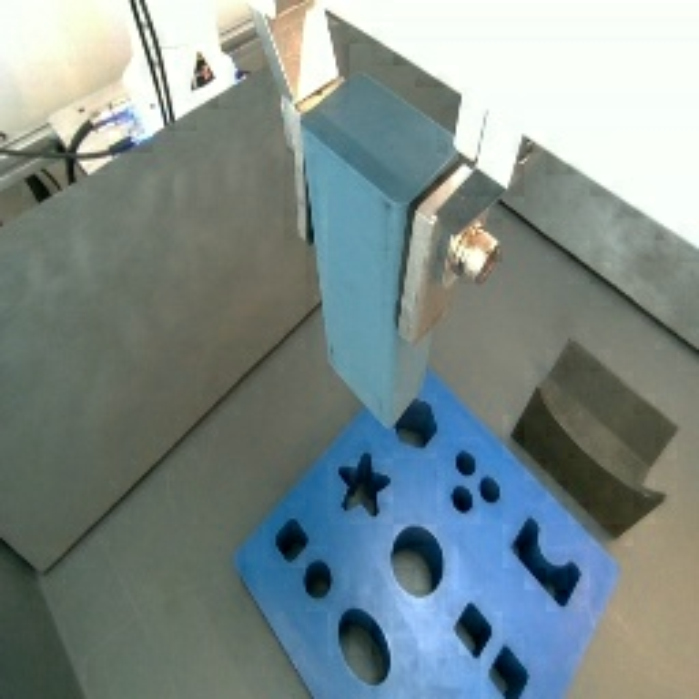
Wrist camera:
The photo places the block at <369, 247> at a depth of 12.9 centimeters.
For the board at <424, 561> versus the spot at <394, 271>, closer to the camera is the spot at <394, 271>.
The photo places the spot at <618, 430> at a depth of 45.5 centimeters.
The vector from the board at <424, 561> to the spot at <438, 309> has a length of 29.8 centimeters.
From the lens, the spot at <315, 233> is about 15.3 centimeters away.
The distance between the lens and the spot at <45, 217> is 36.9 centimeters.
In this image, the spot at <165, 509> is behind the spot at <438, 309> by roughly 27.8 centimeters.
